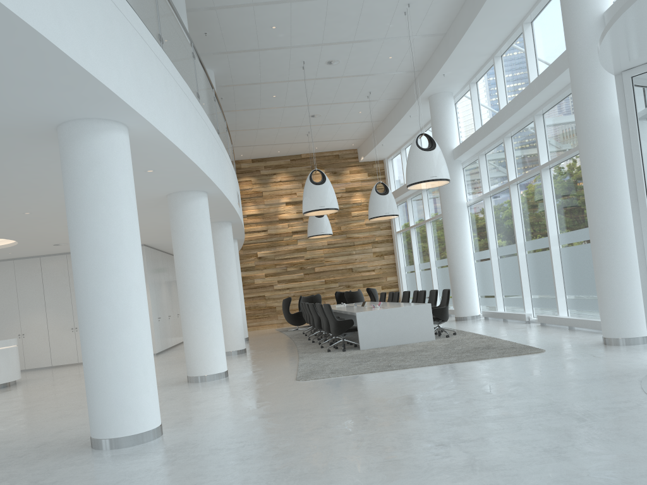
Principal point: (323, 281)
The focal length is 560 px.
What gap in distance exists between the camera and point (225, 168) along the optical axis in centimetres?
1035

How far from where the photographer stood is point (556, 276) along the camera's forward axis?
1110 centimetres

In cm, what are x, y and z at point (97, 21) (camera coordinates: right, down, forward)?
(-184, -211, 455)

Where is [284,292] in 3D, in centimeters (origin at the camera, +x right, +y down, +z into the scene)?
(-152, 45, 2196)

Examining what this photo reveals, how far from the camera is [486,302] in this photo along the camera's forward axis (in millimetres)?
15313

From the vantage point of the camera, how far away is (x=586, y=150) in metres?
7.91

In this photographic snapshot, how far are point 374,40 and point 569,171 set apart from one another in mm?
5304

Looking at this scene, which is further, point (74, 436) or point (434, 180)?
point (434, 180)

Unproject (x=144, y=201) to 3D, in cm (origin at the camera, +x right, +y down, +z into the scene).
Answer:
(-304, -136, 950)

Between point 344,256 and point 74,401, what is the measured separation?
1472cm

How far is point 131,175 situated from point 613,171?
628 centimetres

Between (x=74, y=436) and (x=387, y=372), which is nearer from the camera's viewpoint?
(x=74, y=436)

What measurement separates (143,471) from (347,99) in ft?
45.8

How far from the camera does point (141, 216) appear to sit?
10973 mm

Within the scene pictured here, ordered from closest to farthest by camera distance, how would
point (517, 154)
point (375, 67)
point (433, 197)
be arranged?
point (517, 154), point (375, 67), point (433, 197)

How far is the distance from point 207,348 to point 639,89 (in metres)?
6.79

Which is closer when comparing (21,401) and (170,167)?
(170,167)

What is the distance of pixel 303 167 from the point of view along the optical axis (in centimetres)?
2214

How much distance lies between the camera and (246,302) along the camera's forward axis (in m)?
21.8

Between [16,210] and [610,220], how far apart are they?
29.6 feet

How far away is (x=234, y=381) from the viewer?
8639mm

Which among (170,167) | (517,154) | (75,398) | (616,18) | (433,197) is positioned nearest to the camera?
(616,18)

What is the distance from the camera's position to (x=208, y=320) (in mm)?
9071
